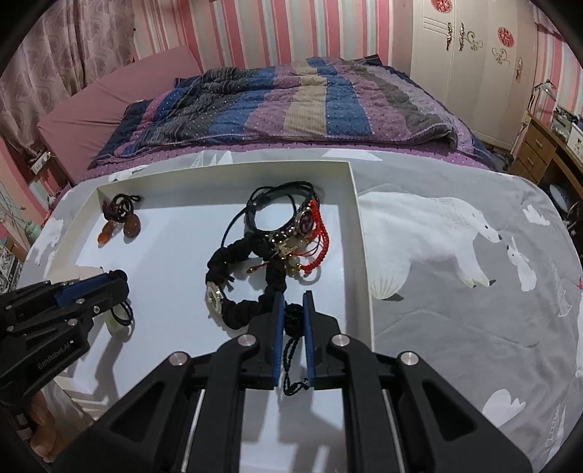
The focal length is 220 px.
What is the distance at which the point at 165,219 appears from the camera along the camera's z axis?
21.0 cm

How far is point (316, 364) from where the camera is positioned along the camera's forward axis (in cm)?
6.6

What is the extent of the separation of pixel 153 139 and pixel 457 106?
97.88 inches

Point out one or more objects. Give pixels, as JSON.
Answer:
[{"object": "black knotted cord", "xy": [292, 320]}]

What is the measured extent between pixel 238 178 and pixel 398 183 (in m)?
0.163

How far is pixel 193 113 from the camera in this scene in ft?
3.304

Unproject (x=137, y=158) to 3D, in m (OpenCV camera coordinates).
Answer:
(-0.778, -0.405, 0.878)

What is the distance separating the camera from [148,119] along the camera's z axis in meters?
1.045

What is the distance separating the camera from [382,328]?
0.134 meters

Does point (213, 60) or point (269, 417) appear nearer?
point (269, 417)

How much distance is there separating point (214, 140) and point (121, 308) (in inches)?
32.60

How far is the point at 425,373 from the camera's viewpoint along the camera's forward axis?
50 mm

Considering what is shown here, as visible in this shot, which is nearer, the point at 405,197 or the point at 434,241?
the point at 434,241

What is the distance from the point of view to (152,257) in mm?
181

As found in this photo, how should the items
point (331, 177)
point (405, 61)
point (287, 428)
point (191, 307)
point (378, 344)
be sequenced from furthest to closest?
point (405, 61) → point (331, 177) → point (191, 307) → point (378, 344) → point (287, 428)

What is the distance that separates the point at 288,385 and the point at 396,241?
13.7 centimetres

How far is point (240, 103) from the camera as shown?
38.71 inches

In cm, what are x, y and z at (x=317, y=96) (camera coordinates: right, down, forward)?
(12.6, -70.9, 94.8)
